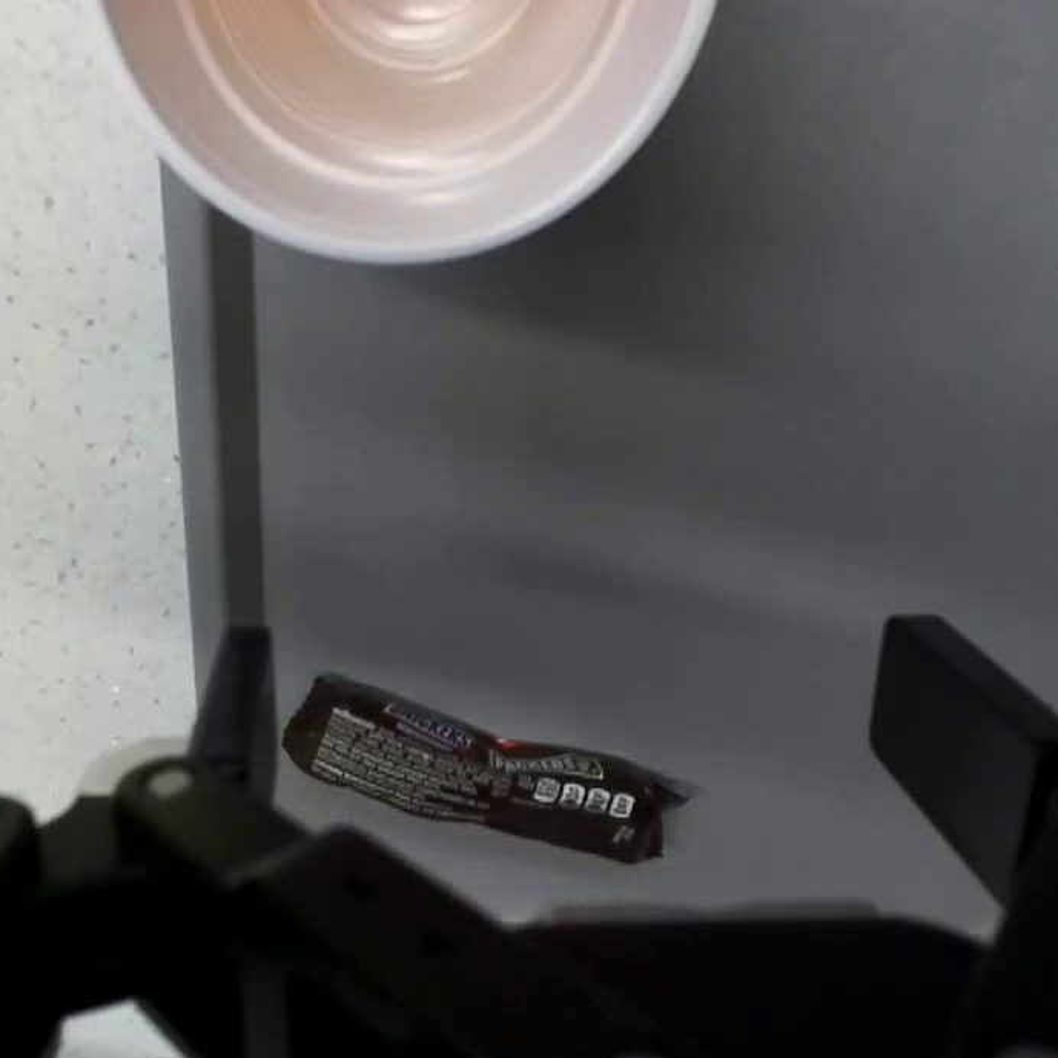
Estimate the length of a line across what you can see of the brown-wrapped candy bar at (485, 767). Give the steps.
Real span: about 2.9 cm
Edges: (470, 822), (495, 735)
Span in the image = sqrt((495 - 470)^2 + (822 - 735)^2) = 91 px
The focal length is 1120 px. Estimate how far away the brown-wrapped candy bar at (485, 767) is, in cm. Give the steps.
Distance from the camera = focal length * real span / span in the image = 1120 * 2.9 / 91 = 35.7 cm
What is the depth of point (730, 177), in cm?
28.2
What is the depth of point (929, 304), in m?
0.29
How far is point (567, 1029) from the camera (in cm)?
7.4
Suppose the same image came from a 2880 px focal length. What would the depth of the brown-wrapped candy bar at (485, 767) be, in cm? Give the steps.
Distance from the camera = focal length * real span / span in the image = 2880 * 2.9 / 91 = 91.8 cm
